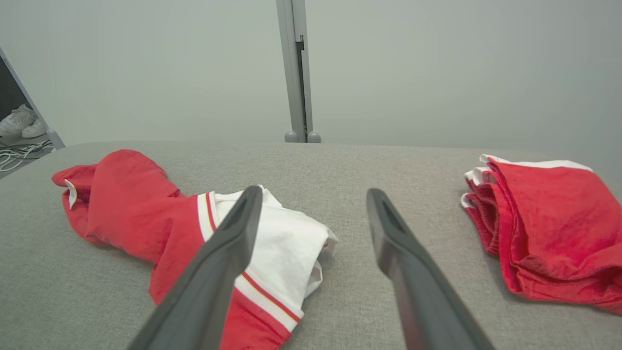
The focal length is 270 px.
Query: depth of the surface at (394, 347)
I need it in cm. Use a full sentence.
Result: The camera is separated from the surface at (394, 347) by 19.3 cm.
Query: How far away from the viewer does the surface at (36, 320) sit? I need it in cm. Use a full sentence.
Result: The surface at (36, 320) appears at a camera distance of 23.4 cm.
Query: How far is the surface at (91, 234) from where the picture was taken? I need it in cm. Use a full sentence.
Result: Along the camera's viewing axis, the surface at (91, 234) is 25.4 cm out.
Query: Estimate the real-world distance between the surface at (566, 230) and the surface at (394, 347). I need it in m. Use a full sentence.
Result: A straight line from the surface at (566, 230) to the surface at (394, 347) would be 0.185 m long.
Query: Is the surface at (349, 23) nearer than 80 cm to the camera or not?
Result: Yes.
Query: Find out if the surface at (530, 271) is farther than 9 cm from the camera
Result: Yes.
